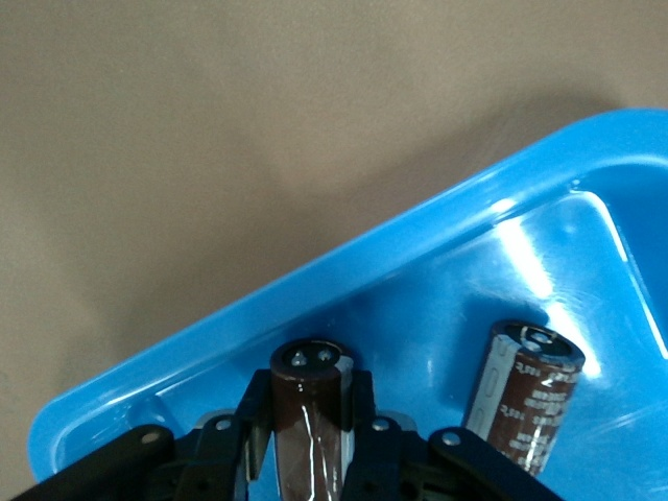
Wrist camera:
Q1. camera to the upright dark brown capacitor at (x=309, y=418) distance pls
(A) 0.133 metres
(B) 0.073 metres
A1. A

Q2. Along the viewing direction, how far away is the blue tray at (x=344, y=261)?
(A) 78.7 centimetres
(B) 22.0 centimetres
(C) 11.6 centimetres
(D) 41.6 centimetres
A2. C

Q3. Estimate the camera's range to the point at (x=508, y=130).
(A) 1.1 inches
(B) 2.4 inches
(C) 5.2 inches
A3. C

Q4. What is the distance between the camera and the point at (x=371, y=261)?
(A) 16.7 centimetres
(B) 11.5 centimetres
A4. B

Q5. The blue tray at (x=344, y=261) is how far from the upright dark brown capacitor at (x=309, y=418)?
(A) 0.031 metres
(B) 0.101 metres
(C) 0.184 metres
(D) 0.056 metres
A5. D

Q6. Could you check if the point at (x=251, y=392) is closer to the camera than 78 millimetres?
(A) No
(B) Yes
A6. A

